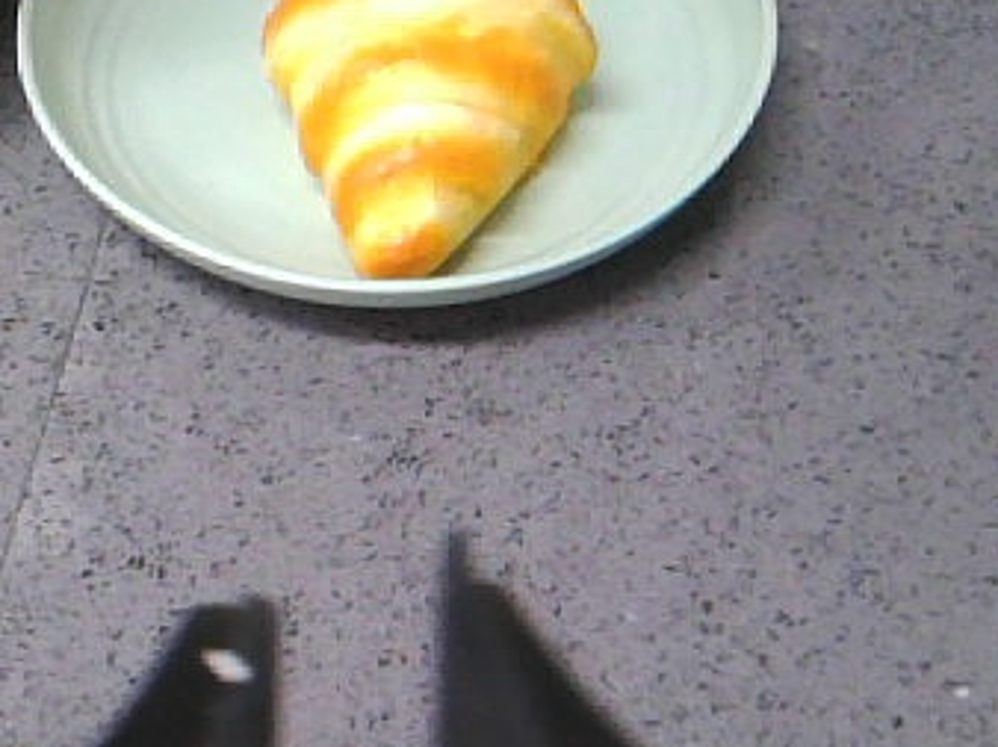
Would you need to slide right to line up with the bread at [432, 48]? Yes.
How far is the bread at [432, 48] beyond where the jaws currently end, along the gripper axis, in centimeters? 24.6 centimeters.
